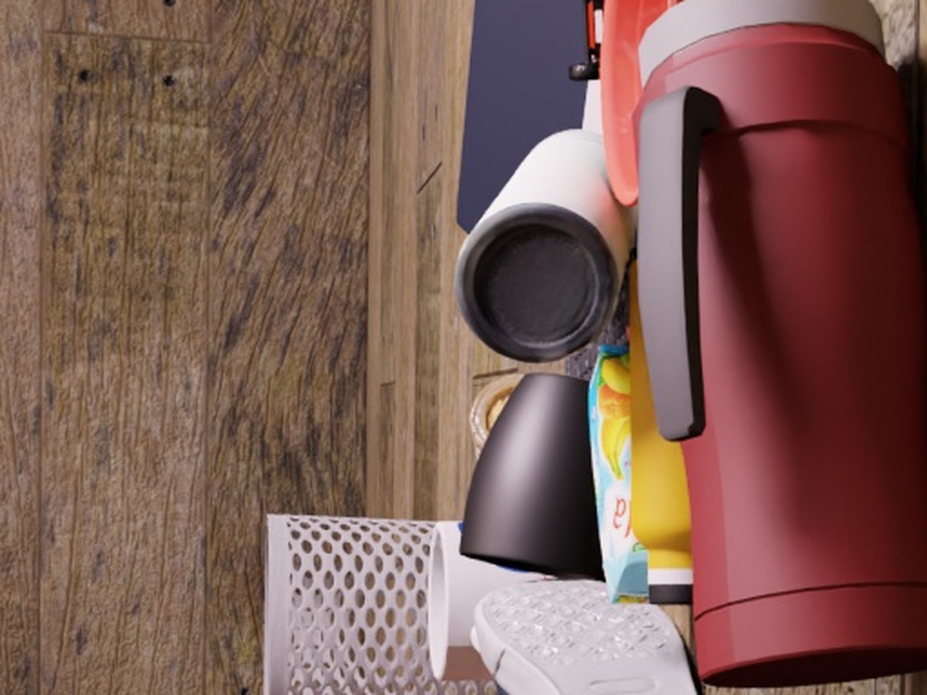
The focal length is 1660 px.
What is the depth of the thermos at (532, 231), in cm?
75.8
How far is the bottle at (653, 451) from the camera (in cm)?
69.7
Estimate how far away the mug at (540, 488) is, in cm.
89.1
